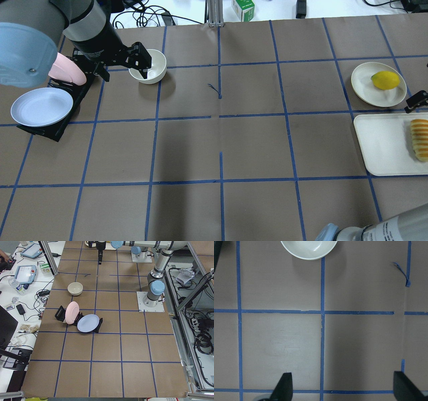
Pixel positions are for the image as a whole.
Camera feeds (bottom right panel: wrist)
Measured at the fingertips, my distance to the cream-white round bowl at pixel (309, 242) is 40 cm.
